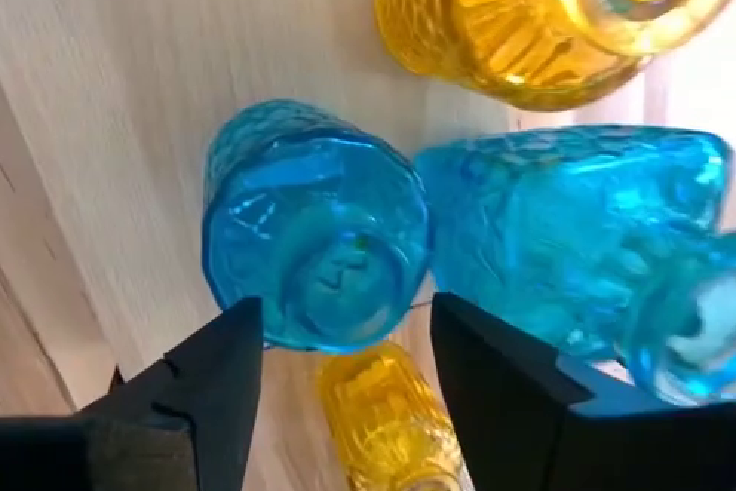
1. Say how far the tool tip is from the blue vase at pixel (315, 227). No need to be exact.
2 cm
